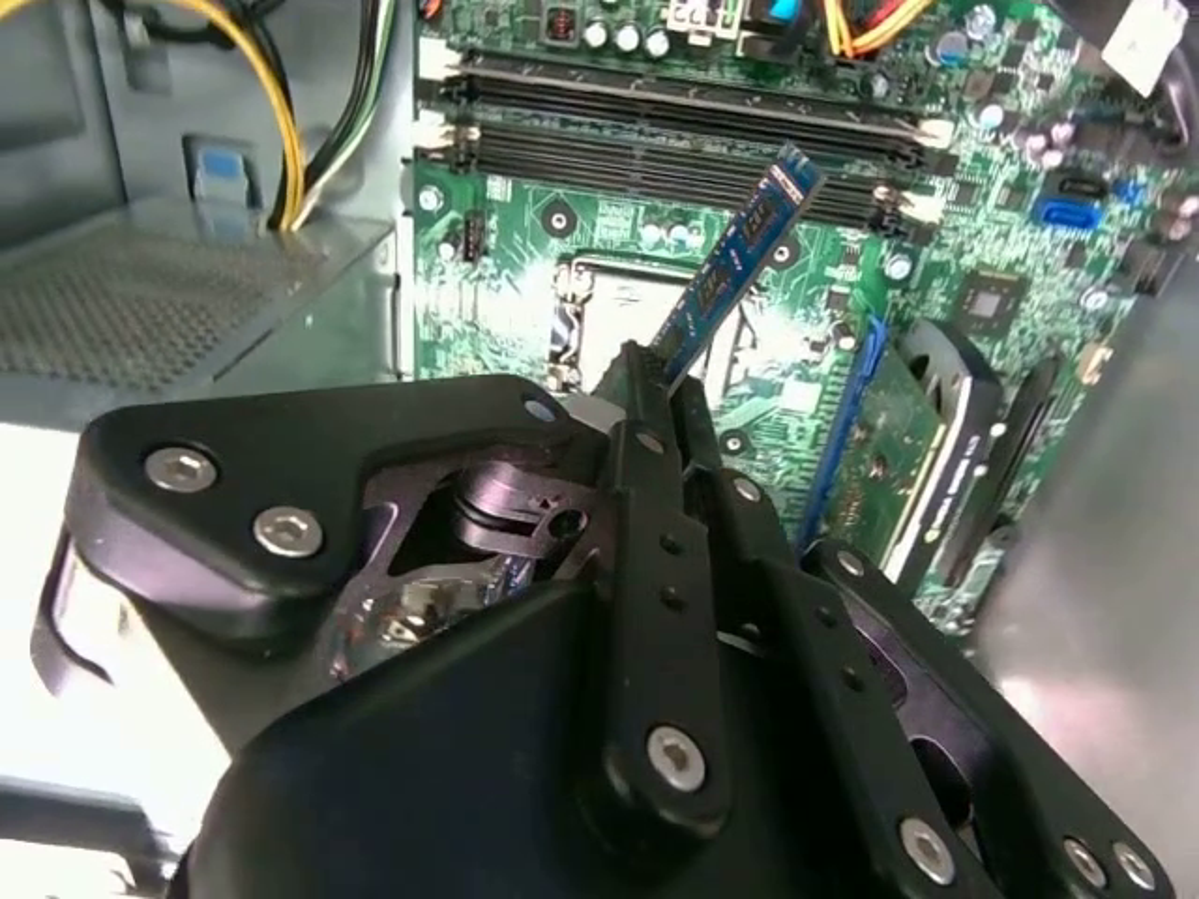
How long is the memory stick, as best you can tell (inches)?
~2.0 inches
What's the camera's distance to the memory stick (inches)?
~6.0 inches
